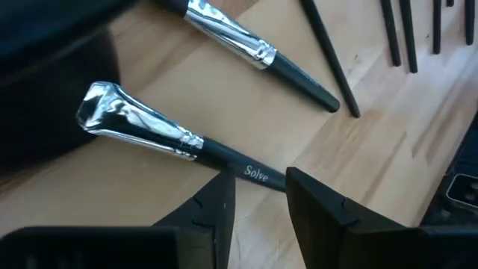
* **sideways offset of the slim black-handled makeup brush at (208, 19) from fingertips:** left: 0.024 m
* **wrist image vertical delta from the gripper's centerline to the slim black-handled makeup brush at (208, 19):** up: 0.067 m
